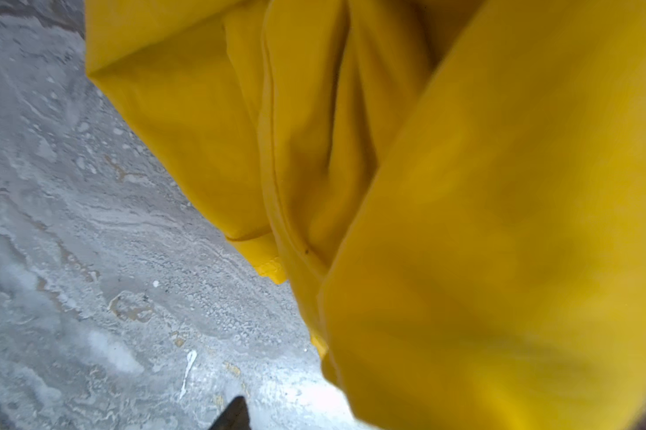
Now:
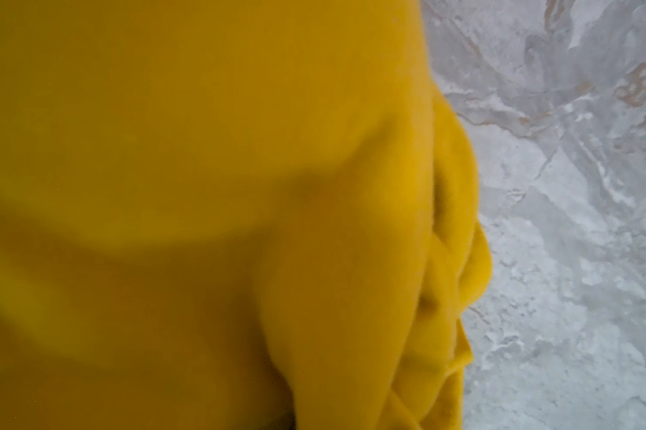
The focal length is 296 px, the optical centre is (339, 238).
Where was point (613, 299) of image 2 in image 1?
out of view
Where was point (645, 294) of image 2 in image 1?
out of view
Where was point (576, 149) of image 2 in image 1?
out of view
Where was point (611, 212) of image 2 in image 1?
out of view
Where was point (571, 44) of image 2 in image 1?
out of view
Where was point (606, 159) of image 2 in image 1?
out of view
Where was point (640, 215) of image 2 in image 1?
out of view
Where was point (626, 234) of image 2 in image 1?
out of view
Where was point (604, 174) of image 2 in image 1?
out of view
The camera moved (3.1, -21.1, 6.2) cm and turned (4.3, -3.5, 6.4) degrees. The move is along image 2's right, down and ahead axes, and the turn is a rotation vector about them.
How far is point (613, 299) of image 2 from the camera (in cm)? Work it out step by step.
Match in image 1: out of view, so can't triangulate
Estimated depth ≈ 12.5 cm
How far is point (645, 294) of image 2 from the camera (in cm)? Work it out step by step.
Match in image 1: out of view, so can't triangulate
Estimated depth ≈ 12.7 cm
